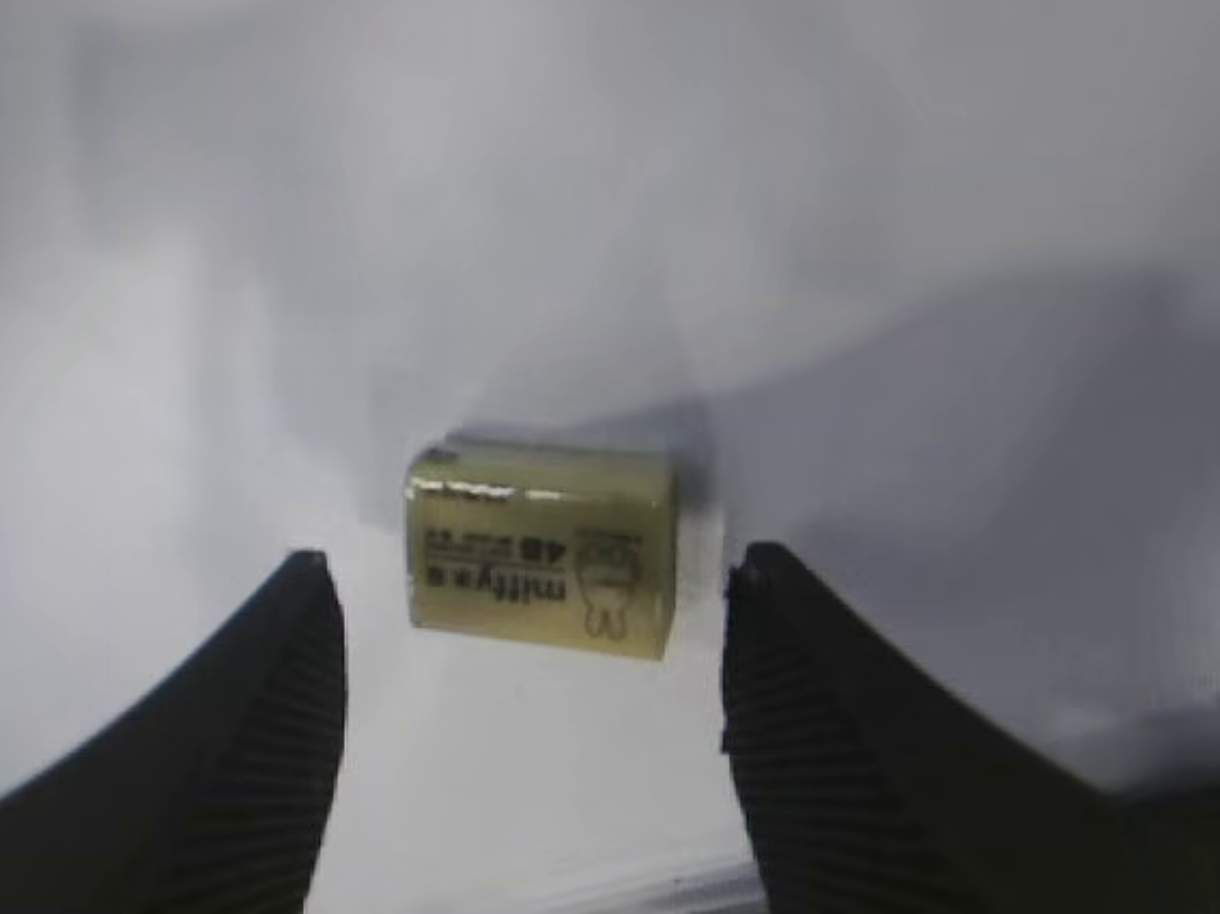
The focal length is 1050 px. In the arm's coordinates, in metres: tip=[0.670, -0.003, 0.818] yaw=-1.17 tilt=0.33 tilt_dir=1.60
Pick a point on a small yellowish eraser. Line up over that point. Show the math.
Small yellowish eraser: at (545, 551)
Where the gripper would land: (525, 577)
Gap right in the image ≈ 0.004 m
Gap up in the image ≈ 0.007 m
Image right, in the arm's axes = (cos(yaw), sin(yaw)) = (cos(-1.17), sin(-1.17)) = (0.390, -0.921)
Image up, in the arm's axes = (-sin(yaw), cos(yaw)) = (0.921, 0.390)
Move = gap right · image right + gap up · image up = 0.004 · (0.390, -0.921) + 0.007 · (0.921, 0.390) = (0.008, -0.001) m
Goal = tip + move = (0.670, -0.003) + (0.008, -0.001) = (0.678, -0.004) m
Distance to move = √(0.008² + (-0.001)²) = 0.008 m
Lined up before moving (within 0.02 m)? 0.008 < 0.02, so yes
